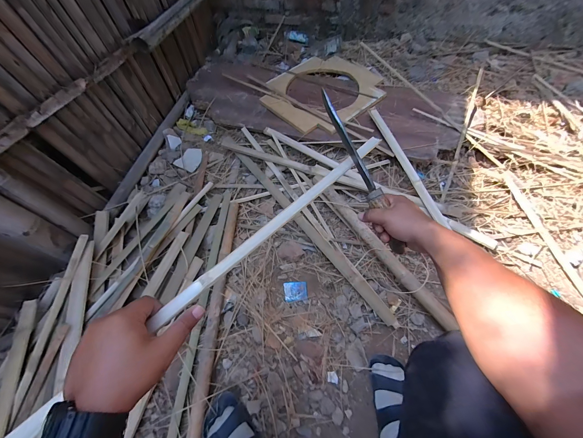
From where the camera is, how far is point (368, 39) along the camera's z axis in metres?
1.402

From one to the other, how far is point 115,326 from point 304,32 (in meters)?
1.655

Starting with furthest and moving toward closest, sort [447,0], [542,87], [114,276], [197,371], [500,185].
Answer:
[447,0], [542,87], [500,185], [114,276], [197,371]

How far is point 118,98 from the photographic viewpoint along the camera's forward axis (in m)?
0.894

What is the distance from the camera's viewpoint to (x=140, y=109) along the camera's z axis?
39.09 inches

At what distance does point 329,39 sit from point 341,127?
3.943ft

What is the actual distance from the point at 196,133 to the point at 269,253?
2.207ft

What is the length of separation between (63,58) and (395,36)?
4.885 feet

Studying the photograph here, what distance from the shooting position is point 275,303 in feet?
2.574

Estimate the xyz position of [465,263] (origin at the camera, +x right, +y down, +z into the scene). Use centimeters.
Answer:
(22.4, 5.7, 32.8)

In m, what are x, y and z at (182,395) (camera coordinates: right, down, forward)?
(-0.278, 0.449, 0.649)

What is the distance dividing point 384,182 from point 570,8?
4.211ft

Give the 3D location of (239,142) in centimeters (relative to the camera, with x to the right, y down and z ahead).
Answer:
(-21.6, -31.9, 106.0)

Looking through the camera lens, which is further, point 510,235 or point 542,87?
point 542,87

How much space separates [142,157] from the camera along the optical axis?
101.2cm

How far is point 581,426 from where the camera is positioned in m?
0.205

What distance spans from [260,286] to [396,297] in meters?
0.413

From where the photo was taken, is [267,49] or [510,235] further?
[267,49]

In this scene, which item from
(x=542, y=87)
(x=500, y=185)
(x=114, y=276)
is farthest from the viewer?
(x=542, y=87)

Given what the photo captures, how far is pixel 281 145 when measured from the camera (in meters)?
1.014

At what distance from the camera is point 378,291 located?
78.0cm

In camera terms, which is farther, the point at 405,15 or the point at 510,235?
the point at 405,15

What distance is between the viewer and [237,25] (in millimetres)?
1439
